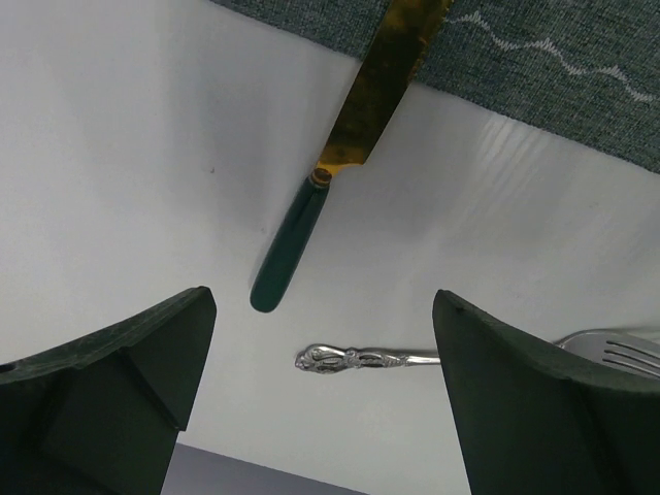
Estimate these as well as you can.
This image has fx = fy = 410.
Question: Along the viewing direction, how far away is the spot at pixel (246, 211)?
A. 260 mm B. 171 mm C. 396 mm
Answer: B.

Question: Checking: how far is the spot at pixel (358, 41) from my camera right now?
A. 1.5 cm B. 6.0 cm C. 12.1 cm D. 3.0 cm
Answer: C.

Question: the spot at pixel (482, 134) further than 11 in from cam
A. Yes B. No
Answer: B.

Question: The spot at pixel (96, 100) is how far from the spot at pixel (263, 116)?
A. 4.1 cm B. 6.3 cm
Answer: B.

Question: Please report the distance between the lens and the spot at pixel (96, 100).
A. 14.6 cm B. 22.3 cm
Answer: A.

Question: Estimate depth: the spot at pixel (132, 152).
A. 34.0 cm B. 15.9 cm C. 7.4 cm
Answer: B.

